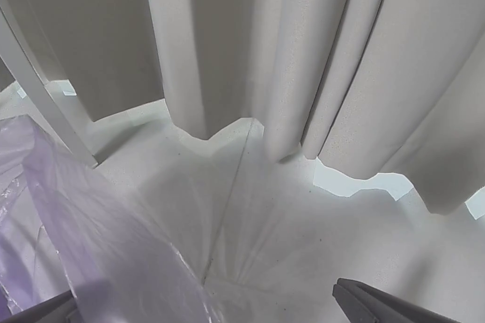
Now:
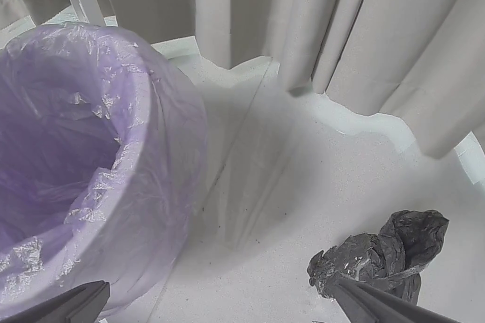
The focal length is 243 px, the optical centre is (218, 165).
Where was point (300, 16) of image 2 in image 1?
[285, 83]
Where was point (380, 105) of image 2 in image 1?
[382, 164]
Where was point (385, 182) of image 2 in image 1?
[391, 250]
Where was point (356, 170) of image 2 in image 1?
[359, 242]
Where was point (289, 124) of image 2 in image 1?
[280, 198]
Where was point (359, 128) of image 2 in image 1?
[358, 190]
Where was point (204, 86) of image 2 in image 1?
[180, 160]
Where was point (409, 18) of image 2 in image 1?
[419, 76]
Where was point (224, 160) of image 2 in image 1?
[209, 253]
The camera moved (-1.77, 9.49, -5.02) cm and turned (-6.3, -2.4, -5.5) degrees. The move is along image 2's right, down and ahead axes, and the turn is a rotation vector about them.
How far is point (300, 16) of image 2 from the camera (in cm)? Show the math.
Match in image 1: (285, 83)
Lens distortion: too large to triangulate
Depth by eye ≈ 29.7 cm
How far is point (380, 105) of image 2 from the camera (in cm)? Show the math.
Match in image 1: (382, 164)
Lens distortion: too large to triangulate
Depth by eye ≈ 37.3 cm
